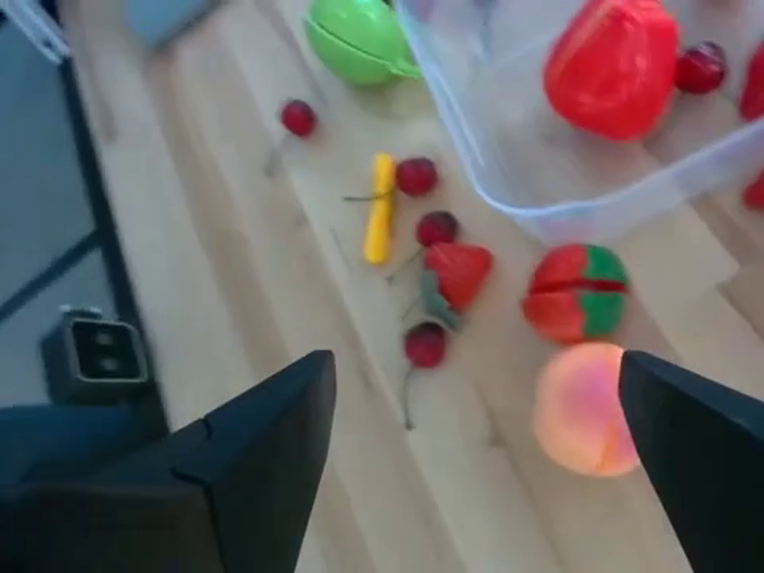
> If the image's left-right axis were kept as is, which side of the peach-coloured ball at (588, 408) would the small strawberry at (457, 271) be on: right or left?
left
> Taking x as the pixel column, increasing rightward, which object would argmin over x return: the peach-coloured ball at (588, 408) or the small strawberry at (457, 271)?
the small strawberry
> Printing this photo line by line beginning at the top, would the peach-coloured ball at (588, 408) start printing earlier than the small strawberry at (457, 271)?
no
